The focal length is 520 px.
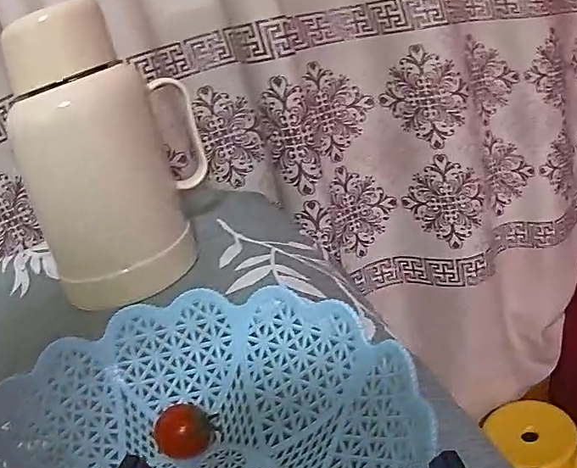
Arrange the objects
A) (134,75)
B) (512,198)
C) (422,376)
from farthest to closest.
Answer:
1. (512,198)
2. (134,75)
3. (422,376)

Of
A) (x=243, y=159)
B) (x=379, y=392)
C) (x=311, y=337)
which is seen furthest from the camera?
(x=243, y=159)

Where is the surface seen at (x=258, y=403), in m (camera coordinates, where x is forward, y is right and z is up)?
(0.245, -0.015, -0.082)

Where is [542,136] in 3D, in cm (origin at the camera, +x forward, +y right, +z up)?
(78.8, 41.6, 17.5)

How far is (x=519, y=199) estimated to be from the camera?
82.4 centimetres

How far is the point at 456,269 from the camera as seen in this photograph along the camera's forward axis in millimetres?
801

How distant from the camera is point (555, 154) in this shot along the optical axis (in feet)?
2.632

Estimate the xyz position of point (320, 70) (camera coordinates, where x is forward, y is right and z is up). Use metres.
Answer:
(0.704, 0.043, 0.229)

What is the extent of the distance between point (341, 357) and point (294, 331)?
3.1 cm

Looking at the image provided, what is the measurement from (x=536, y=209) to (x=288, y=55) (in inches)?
20.33

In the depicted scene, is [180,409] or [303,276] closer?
[180,409]

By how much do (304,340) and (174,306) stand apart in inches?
2.92

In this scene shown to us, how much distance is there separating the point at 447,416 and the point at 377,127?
571 mm

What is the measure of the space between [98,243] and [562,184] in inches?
30.56

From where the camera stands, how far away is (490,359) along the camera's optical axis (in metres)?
0.914

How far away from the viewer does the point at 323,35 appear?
2.253 ft

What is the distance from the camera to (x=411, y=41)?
2.196 ft

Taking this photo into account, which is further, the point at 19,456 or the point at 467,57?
the point at 467,57

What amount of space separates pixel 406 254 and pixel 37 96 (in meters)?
0.608

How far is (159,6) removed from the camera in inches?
23.40

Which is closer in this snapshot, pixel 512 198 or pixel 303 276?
pixel 303 276

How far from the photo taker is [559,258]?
88.3 centimetres

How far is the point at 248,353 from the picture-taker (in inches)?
10.08
